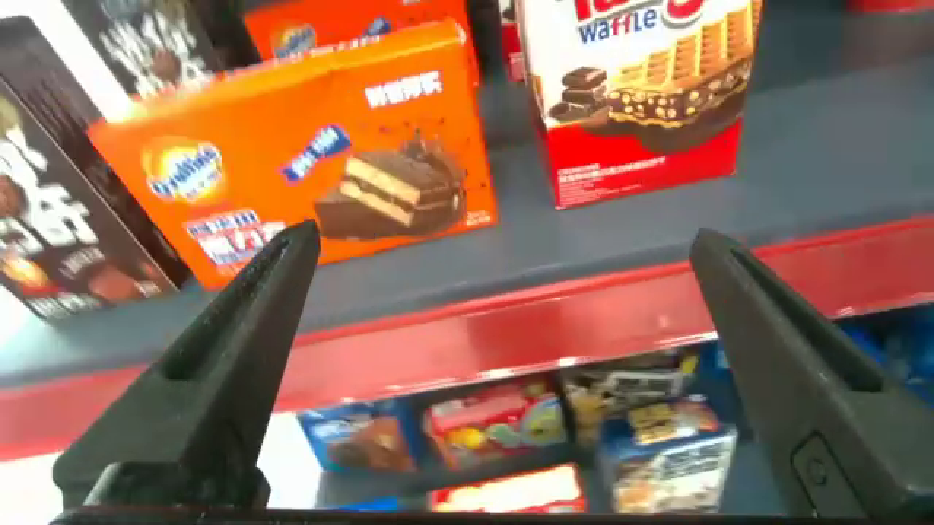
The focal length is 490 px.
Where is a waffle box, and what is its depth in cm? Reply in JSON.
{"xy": [641, 88], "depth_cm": 22.1}
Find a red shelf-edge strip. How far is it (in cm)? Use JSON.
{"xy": [483, 333], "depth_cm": 22.4}
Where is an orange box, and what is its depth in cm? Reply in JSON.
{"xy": [336, 161], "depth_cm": 23.1}
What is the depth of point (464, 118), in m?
0.222
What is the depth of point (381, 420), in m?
0.539
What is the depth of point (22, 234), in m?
0.235
